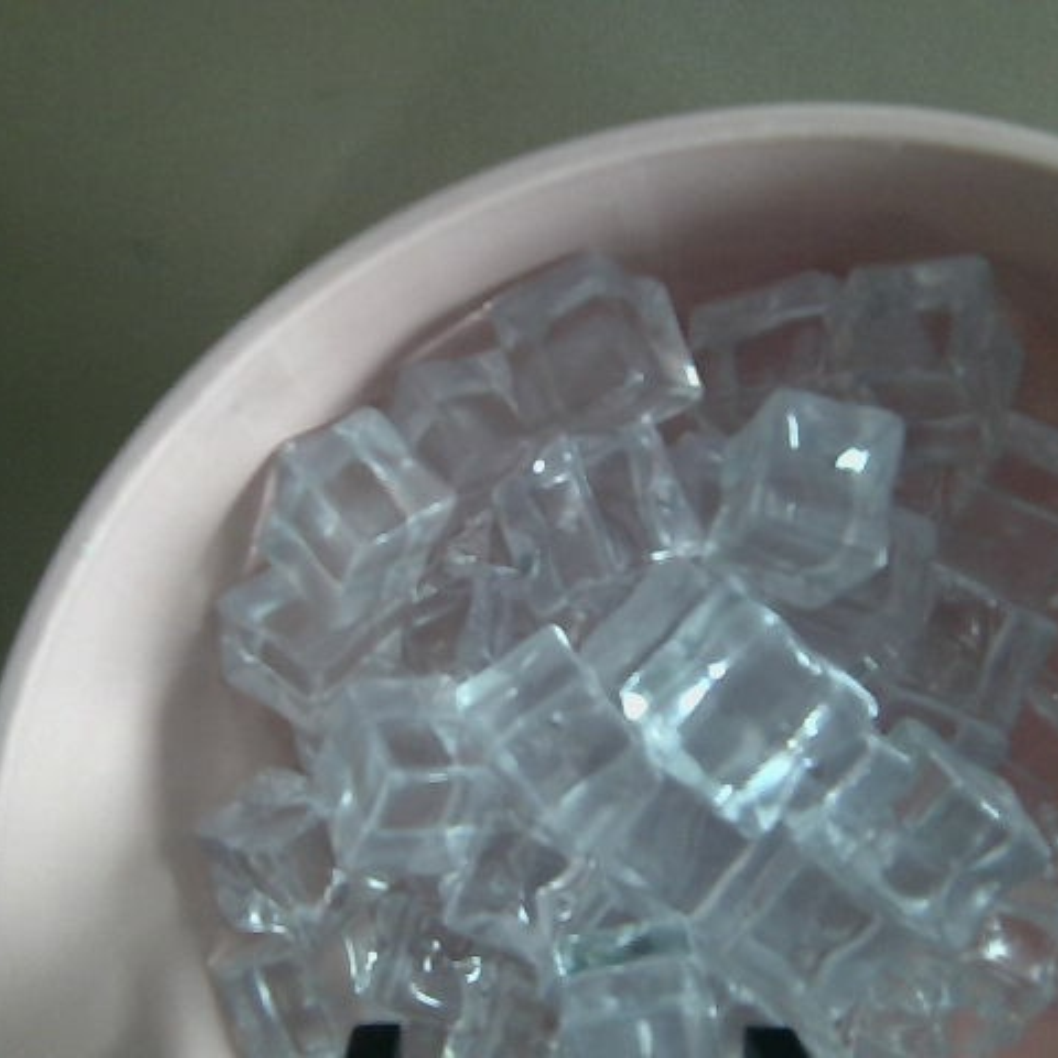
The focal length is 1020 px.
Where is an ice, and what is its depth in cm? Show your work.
Location: (814, 463)
Edge pixels: (790, 602), (822, 398)
Apparent size = sqrt((822 - 790)^2 + (602 - 398)^2) = 206 px
Physical size: about 3.1 cm
Depth = focal length * physical size / apparent size = 1020 * 3.1 / 206 = 15.3 cm
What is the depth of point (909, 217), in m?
0.13
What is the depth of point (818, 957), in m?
0.16
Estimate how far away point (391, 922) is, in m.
0.17
